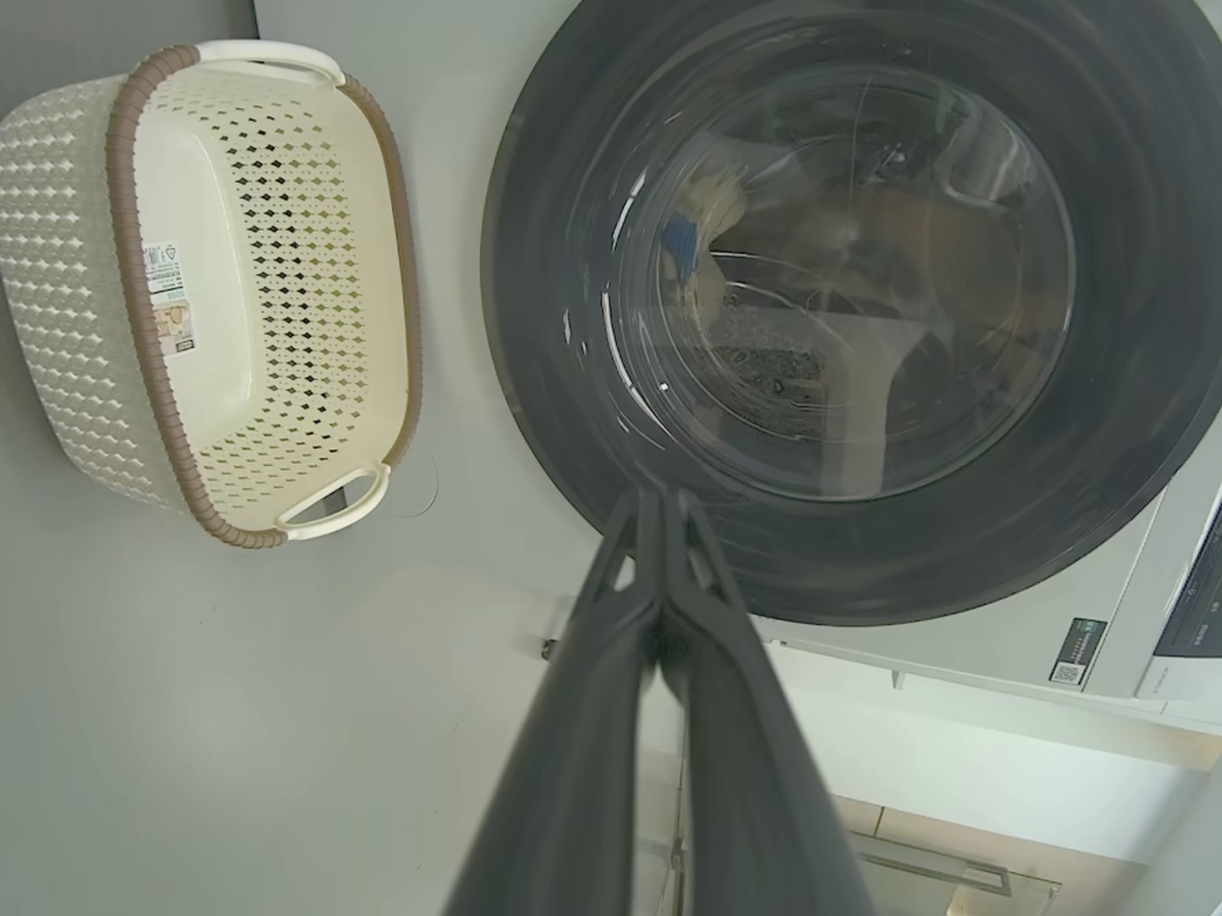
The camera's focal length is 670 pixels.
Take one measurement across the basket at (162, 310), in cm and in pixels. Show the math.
Actual size: about 24.3 cm
Edges: (21, 342), (412, 254)
Size in the image = sqrt((412 - 21)^2 + (342 - 254)^2) = 401 px
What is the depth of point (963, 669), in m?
0.528
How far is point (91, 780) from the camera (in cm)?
46.2
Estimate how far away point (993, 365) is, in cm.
45.8
